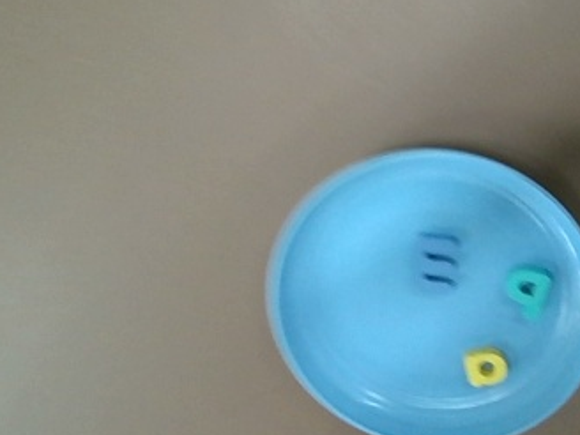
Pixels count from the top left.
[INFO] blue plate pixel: <342, 326>
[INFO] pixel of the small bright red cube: no small bright red cube visible
